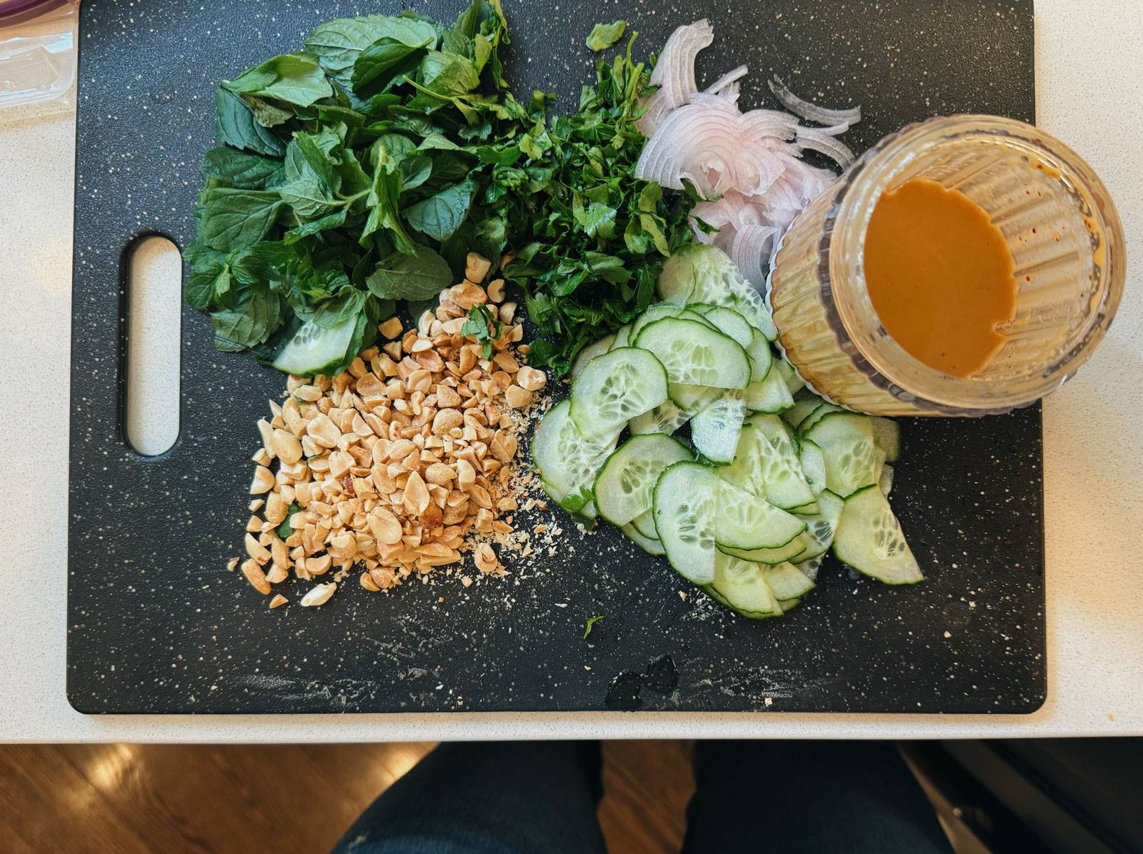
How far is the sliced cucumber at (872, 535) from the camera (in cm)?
30.4
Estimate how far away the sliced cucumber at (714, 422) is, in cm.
29.6
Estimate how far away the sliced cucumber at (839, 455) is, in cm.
30.0
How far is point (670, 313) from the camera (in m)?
0.301
